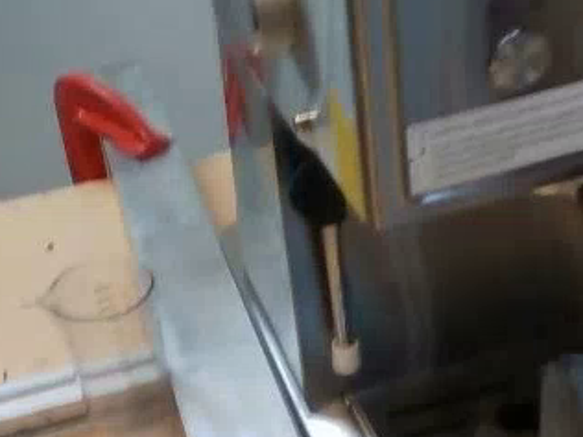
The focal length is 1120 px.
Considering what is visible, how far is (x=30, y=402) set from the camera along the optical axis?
59.5cm

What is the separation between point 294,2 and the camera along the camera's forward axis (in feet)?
1.23

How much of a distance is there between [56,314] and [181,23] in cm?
80.8

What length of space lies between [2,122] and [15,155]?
4.5 centimetres

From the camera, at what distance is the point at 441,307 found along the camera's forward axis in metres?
0.53

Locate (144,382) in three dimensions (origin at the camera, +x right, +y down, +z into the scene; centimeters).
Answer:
(-7.2, 8.1, 54.7)

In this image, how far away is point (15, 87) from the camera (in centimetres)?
127.1

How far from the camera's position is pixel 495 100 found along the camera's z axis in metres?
0.34

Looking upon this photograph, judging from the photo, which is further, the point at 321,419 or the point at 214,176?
the point at 214,176

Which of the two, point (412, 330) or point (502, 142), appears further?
point (412, 330)

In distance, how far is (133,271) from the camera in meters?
0.55

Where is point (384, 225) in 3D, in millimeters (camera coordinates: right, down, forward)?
(29, 2, 356)

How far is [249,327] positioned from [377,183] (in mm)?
262

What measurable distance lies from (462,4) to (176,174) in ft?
1.43

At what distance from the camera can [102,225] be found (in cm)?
78.6

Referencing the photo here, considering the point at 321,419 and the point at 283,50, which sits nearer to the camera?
the point at 283,50

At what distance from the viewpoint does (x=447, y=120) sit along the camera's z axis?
341 mm

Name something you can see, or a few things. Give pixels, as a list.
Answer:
- measuring glass (106, 316)
